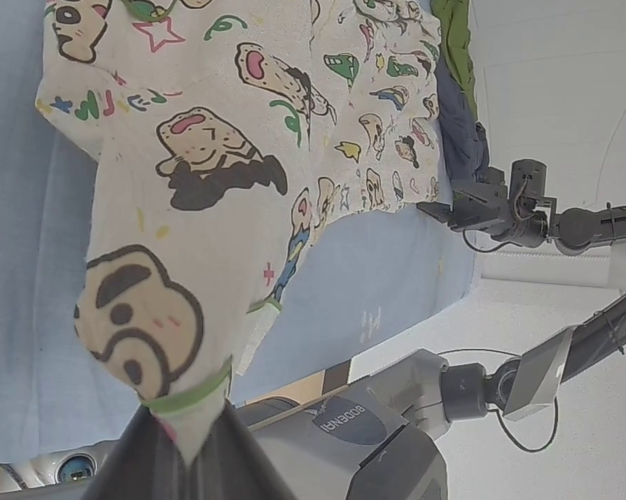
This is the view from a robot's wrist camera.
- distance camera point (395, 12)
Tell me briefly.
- Point (395, 12) sits 43.0 centimetres from the camera.
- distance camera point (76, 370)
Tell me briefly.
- Point (76, 370) sits 13.5 centimetres from the camera.
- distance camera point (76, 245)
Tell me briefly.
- Point (76, 245) sits 13.1 centimetres from the camera.
